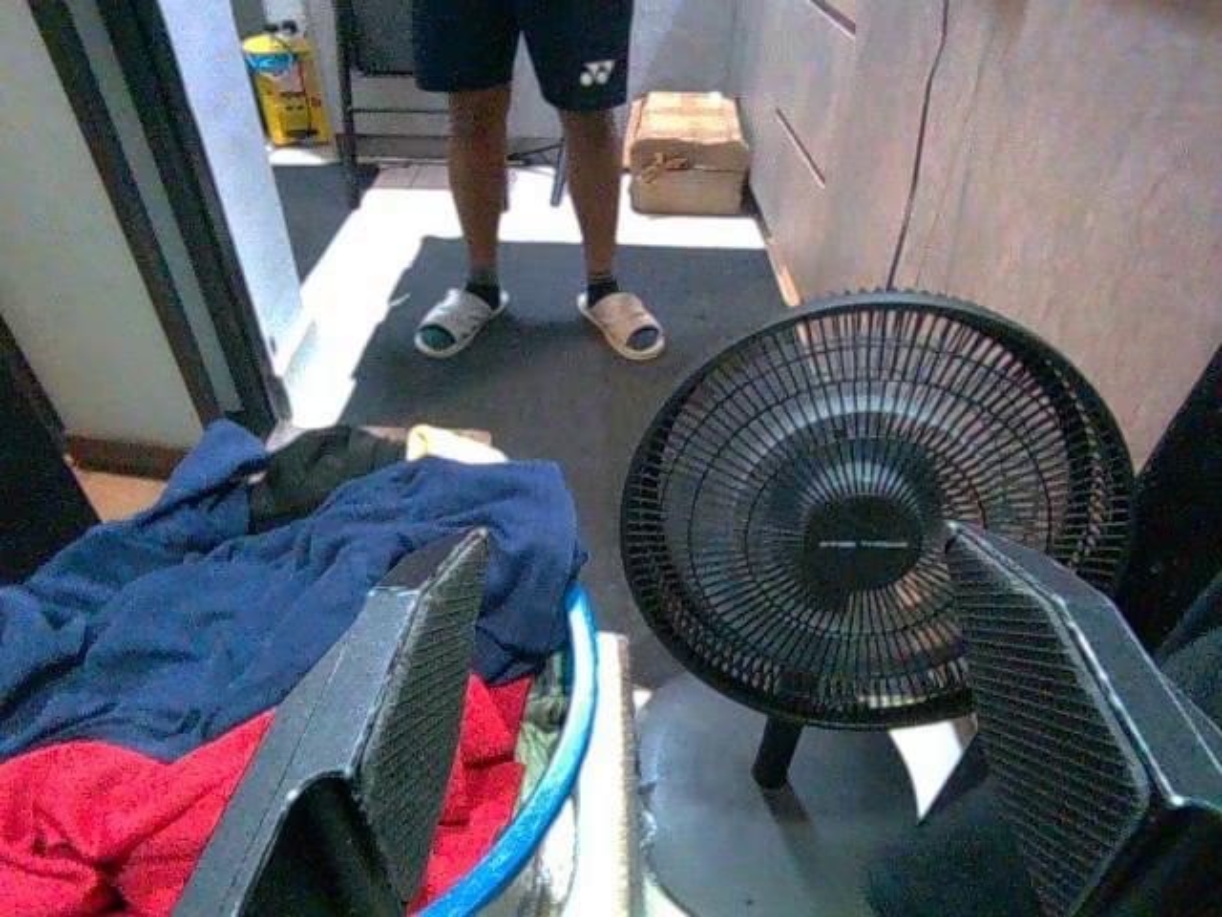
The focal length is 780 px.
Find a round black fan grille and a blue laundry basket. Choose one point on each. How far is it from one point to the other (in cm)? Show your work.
Round black fan grille: pixel (799, 476), depth ~ 51.4 cm
Blue laundry basket: pixel (524, 835), depth ~ 32.7 cm
Offset in the image plane ~ 21.6 cm
Depth offset = 51.4 - 32.7 = 18.7 cm
Distance = sqrt(offset in the image plane**2 + depth offset**2) = sqrt(21.6**2 + 18.7**2) = 28.6 cm
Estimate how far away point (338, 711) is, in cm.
7.4
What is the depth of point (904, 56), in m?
1.07
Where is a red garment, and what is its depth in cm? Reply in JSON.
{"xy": [107, 826], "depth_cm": 28.2}
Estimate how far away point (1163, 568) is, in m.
0.49
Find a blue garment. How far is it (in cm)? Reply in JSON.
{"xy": [172, 625], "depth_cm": 37.0}
